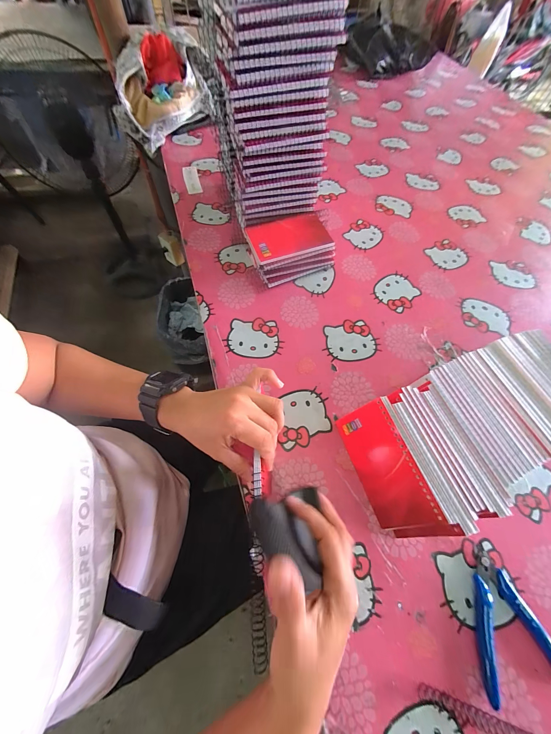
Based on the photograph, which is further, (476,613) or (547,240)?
(547,240)

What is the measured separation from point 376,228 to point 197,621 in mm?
721

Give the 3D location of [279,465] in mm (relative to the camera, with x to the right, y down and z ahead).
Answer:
(5, 124, 324)

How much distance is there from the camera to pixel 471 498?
24.7 centimetres

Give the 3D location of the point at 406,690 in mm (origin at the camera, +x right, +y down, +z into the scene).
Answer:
(121, 300, 238)

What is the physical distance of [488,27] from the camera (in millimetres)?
1236

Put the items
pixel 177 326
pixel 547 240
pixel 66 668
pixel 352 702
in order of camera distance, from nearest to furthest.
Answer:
pixel 66 668 < pixel 352 702 < pixel 547 240 < pixel 177 326

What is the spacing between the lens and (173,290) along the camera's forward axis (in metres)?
1.108

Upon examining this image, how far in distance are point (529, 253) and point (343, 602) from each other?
71.0cm

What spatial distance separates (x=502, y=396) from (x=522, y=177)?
744mm

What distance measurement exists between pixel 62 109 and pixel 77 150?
12.3 centimetres

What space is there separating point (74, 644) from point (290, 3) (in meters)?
0.601

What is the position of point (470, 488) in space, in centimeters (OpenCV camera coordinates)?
(19.1, 11.9, 25.1)

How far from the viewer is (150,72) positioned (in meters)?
0.623

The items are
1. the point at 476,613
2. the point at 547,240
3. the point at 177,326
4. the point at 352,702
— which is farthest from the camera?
the point at 177,326

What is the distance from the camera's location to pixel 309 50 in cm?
30.2

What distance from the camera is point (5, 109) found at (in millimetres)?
1474

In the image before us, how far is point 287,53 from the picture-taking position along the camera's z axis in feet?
0.971

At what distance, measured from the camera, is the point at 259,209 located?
0.447 meters

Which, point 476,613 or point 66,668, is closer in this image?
point 66,668

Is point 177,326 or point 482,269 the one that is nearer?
point 482,269

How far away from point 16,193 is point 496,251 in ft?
8.059

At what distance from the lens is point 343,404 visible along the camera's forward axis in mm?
361
